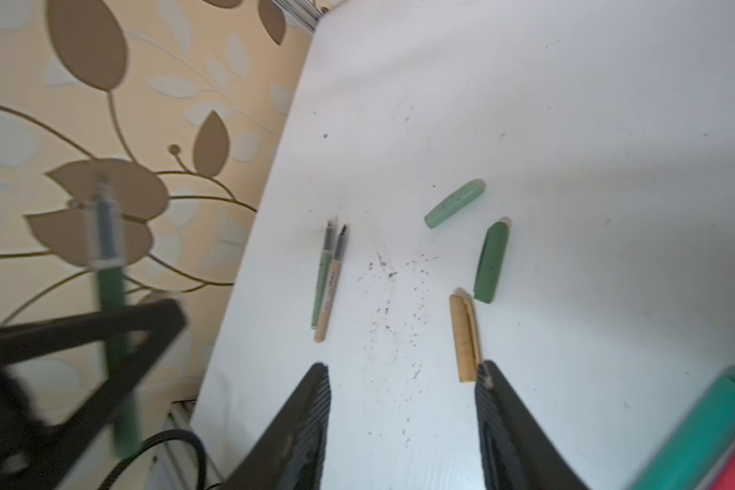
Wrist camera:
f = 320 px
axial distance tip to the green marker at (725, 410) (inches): 1.2
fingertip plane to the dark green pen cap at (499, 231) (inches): 5.9
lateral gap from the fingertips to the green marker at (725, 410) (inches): right by 6.0
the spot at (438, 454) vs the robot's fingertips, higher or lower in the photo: lower
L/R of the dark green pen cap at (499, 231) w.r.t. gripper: right
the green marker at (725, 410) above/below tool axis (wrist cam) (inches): down by 2.4
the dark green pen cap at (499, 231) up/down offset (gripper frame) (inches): down by 1.7
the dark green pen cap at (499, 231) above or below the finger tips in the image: above
